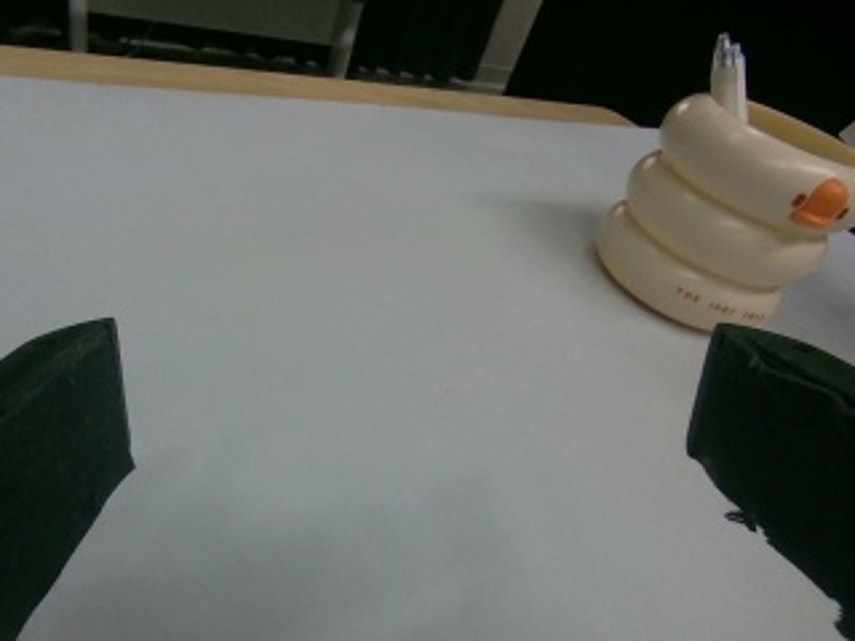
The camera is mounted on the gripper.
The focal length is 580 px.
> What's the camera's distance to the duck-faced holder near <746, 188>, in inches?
10.3 in
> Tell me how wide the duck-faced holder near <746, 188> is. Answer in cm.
9.8 cm
